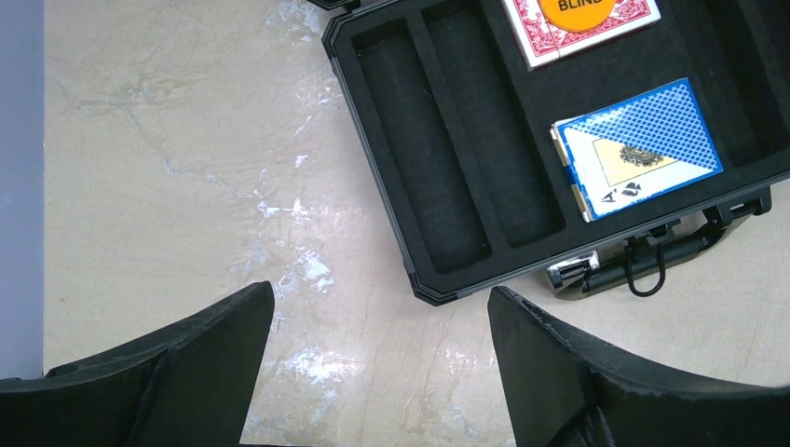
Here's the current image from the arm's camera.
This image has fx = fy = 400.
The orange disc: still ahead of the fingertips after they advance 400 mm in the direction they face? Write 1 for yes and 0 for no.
0
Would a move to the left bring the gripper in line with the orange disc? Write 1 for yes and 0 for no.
0
